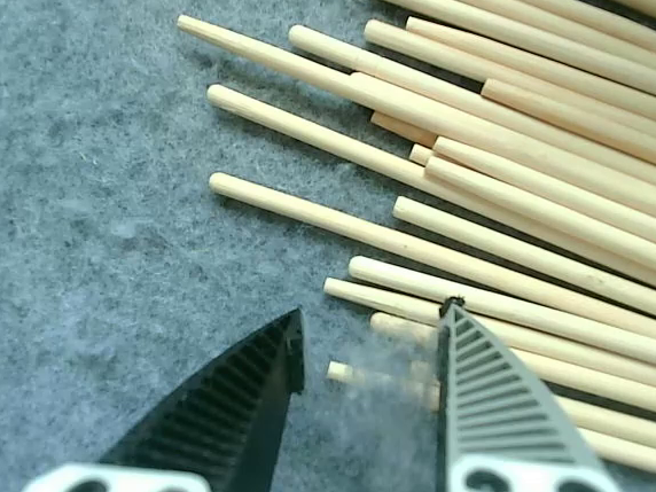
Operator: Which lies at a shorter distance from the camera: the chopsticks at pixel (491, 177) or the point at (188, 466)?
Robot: The point at (188, 466), I think.
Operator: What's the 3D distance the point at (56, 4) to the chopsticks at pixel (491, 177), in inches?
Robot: They're about 5.3 in apart.
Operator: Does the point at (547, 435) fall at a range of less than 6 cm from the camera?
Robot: no
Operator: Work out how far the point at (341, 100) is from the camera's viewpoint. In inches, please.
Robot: It's roughly 5.6 in from the lens.
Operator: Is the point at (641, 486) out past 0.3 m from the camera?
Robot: no
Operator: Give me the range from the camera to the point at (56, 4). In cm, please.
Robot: The camera is 15.2 cm from the point at (56, 4).
